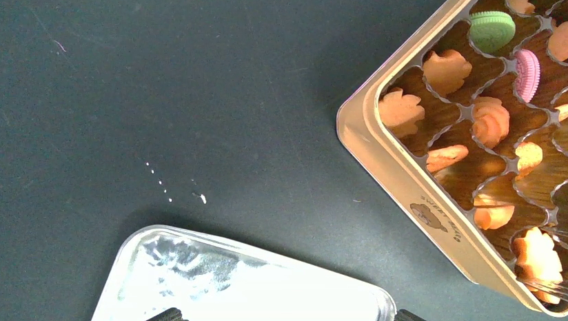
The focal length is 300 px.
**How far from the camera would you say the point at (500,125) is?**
19 cm

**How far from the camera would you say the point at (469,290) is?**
23 cm

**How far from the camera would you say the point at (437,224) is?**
19 cm

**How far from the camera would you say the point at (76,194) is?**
18 cm

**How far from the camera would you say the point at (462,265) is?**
21 cm

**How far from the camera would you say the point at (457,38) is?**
18 cm

